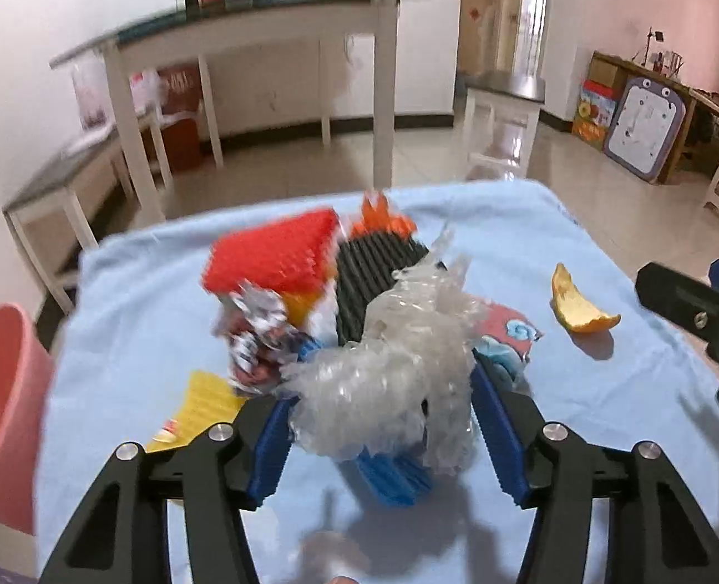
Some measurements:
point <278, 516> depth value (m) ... 0.14
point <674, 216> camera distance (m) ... 1.30
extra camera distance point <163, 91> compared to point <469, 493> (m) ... 1.12
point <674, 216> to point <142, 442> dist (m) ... 2.31
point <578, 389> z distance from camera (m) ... 0.18
